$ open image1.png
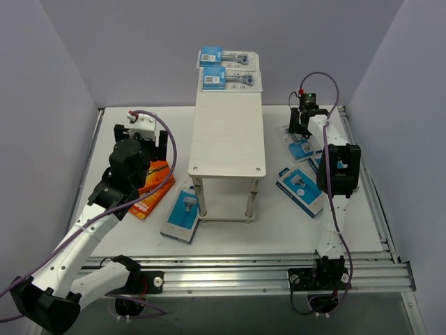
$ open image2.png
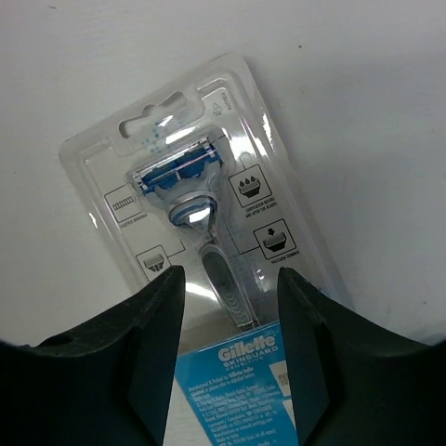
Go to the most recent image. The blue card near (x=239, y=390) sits 67 mm from the gripper's fingertips.
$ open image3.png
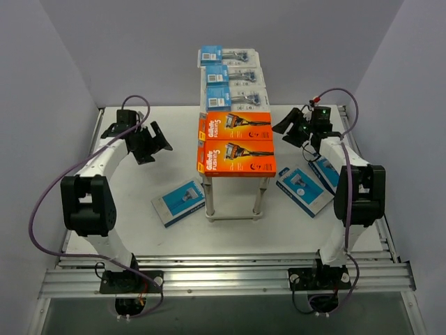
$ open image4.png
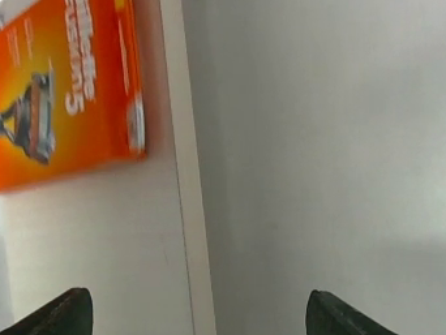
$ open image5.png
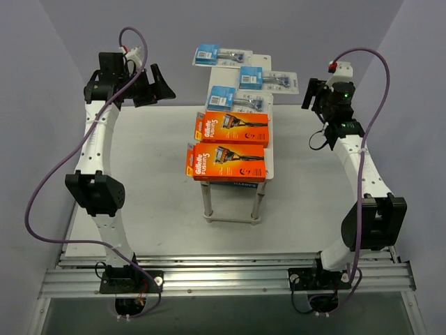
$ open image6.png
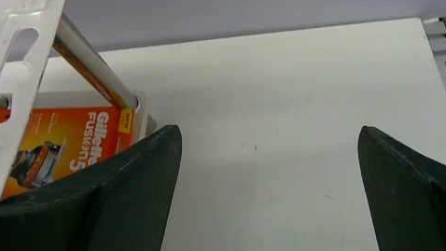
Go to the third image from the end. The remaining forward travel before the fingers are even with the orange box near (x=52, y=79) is 158 mm.
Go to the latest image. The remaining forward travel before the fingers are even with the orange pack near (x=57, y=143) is 115 mm.
